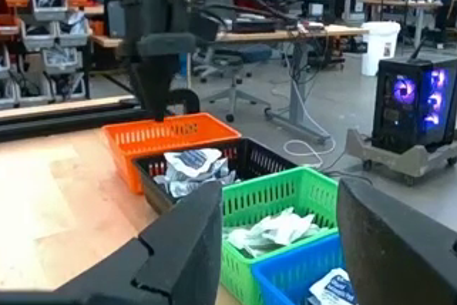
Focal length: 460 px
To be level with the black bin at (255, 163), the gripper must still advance 16.0 in.
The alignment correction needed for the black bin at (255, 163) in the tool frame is 0.6 in right and 7.5 in down.
